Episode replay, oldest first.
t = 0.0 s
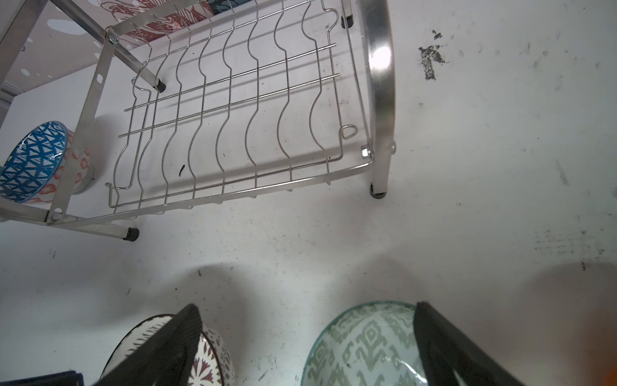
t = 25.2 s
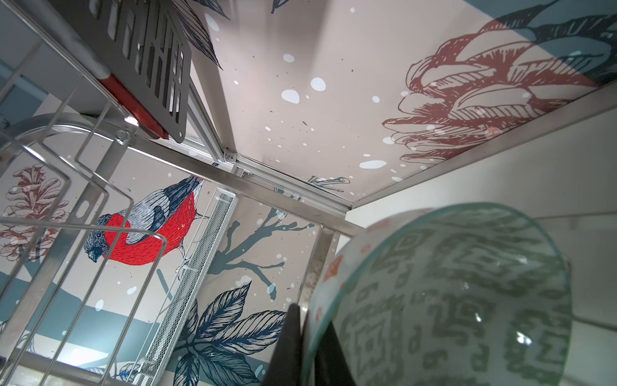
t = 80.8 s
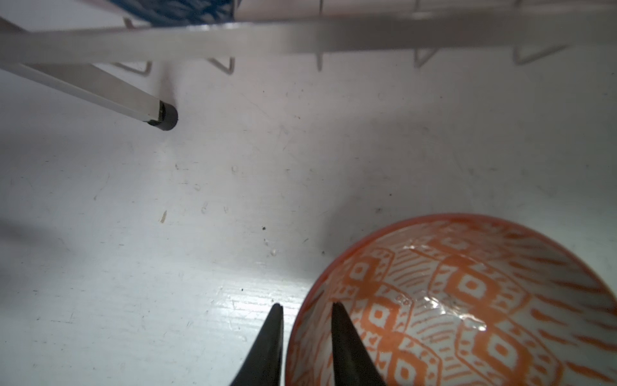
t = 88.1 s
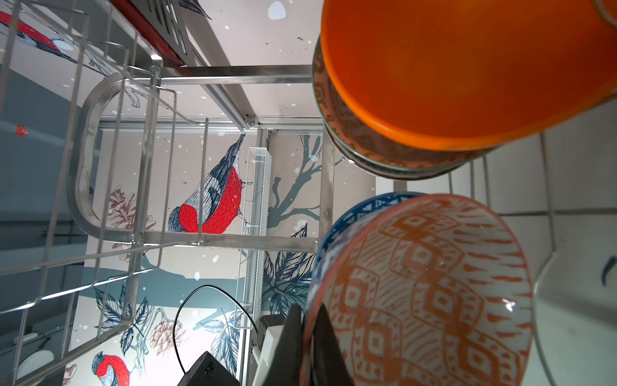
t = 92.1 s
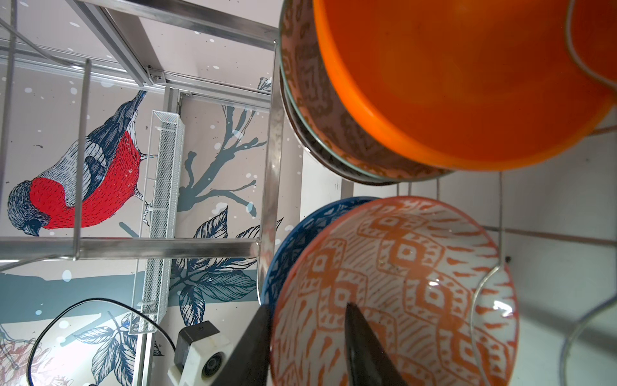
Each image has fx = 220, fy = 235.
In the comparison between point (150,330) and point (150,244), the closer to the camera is point (150,244).
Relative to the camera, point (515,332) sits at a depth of 4 inches.
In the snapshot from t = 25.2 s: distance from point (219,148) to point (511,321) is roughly 24 inches
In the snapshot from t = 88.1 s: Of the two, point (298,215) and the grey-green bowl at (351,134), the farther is point (298,215).
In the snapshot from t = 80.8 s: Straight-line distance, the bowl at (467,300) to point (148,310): 7 inches.
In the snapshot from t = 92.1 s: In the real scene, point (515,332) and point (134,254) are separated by 8 inches, point to point.
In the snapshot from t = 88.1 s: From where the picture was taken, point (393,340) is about 5 inches away.
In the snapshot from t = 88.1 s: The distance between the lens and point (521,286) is 4 inches.
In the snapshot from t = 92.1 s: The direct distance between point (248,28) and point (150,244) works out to 6 inches.
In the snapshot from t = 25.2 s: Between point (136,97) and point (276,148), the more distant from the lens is point (276,148).
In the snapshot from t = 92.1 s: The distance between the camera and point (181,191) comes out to 23 inches.
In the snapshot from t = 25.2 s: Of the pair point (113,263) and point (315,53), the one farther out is point (113,263).
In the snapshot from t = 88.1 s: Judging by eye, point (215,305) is 26 inches from the camera.
